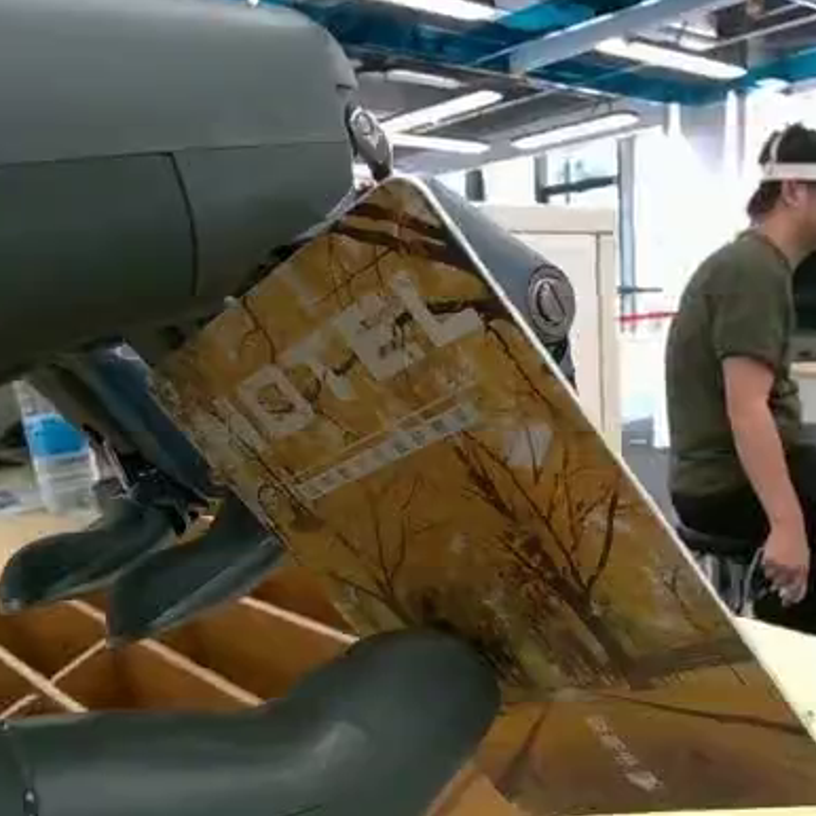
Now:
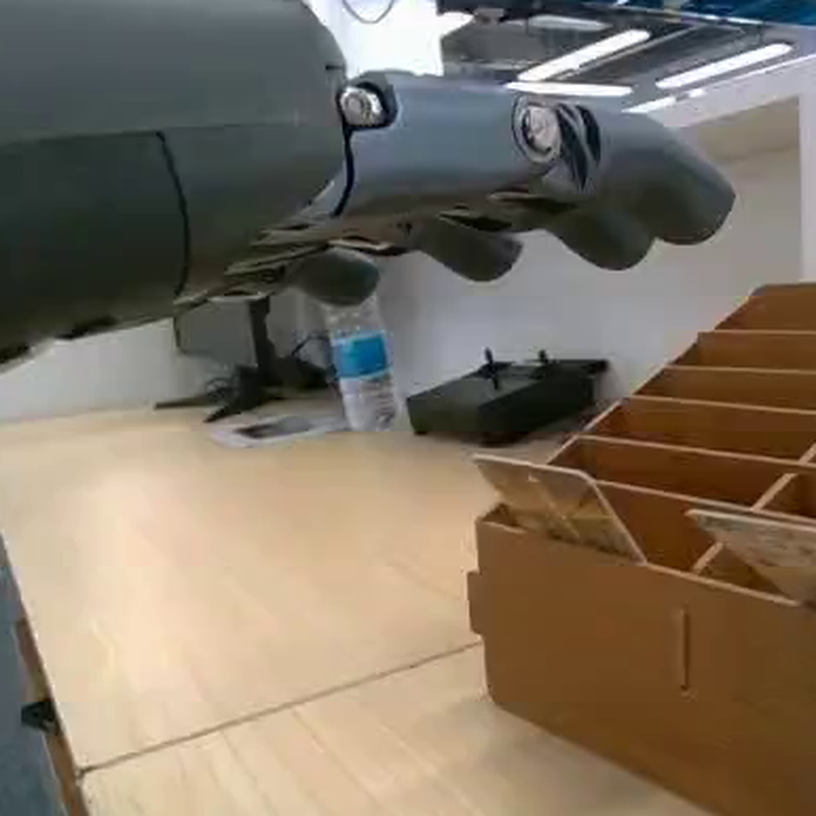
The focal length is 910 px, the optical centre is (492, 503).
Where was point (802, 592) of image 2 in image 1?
out of view
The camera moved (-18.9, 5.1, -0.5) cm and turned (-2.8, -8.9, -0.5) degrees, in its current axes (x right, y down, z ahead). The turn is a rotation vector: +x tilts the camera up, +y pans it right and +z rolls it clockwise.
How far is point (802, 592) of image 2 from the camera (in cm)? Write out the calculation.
Same point in image 1: out of view, so can't triangulate
Depth ~ 22.2 cm
